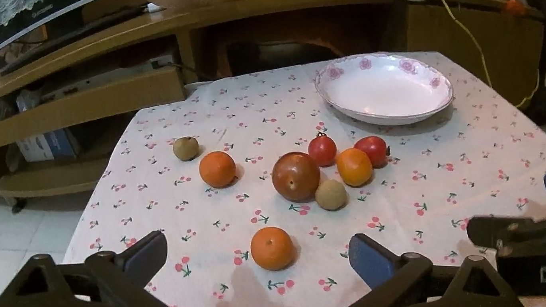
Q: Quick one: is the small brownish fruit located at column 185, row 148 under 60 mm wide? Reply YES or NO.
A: YES.
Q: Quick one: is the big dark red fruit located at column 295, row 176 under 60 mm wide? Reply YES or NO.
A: YES.
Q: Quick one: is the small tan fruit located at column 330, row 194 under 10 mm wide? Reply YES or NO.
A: NO.
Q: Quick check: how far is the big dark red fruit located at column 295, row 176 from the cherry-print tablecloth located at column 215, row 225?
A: ~80 mm.
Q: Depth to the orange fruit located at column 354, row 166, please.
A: ~250 mm.
